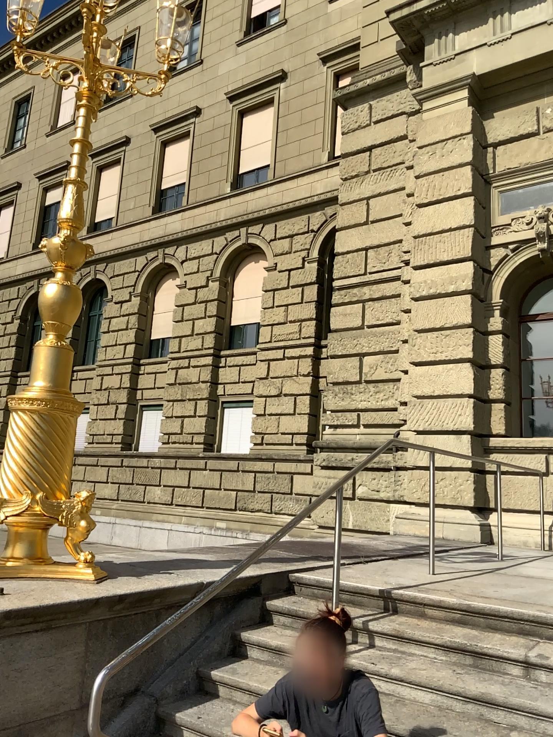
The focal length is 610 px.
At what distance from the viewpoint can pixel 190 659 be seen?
349 centimetres

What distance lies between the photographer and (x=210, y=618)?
3.80 meters

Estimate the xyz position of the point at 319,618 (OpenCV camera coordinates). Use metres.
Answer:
(0.16, 0.96, 2.27)

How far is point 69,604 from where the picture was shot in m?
2.94

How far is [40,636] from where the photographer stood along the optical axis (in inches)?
112

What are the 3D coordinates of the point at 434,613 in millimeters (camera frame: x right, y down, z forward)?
(965, 1529, 3713)

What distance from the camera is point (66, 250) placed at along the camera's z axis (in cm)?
367

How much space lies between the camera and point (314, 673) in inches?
90.2

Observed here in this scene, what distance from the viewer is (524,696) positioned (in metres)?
2.86

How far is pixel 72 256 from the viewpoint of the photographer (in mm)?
3664

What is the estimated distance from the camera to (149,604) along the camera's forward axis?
344cm

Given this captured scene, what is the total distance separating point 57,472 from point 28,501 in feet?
0.71

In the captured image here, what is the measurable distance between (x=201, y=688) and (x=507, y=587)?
2089mm

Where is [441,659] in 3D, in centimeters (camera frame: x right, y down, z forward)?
(87, 158, 324)
